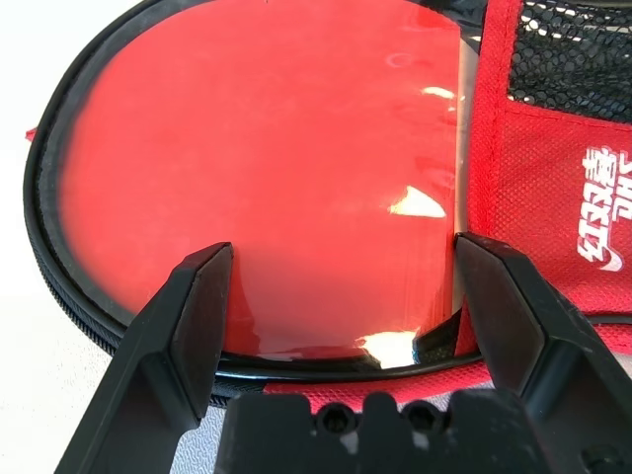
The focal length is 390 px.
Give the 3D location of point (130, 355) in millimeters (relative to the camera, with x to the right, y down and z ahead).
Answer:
(-34, 22, 72)

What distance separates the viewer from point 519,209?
117 millimetres

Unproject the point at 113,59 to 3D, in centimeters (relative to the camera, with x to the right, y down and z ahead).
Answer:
(-8.1, -7.2, 15.5)

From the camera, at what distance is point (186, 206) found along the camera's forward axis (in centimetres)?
12.6

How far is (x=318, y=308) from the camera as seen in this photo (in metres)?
0.11

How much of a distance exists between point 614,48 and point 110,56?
185mm

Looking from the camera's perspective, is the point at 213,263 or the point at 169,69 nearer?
the point at 213,263

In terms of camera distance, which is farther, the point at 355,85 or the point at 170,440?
the point at 355,85

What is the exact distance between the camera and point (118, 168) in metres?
0.13

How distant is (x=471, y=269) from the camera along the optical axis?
0.10 meters

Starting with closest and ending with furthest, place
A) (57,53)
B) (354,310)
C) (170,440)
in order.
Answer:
(170,440) → (354,310) → (57,53)

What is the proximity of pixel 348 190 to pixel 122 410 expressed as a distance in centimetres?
8.5

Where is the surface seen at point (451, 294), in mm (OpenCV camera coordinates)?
(39, 16, 112)

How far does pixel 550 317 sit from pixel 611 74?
0.338 ft

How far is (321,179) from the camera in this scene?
0.13 metres

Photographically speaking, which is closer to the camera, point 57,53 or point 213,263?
point 213,263

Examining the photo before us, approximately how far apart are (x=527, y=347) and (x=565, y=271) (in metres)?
0.05

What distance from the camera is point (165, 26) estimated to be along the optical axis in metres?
0.16

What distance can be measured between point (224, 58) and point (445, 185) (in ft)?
0.32

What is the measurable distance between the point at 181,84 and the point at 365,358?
0.12m

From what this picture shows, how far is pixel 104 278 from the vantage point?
0.12 meters

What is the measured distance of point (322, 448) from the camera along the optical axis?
55mm

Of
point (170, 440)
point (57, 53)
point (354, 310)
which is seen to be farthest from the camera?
point (57, 53)
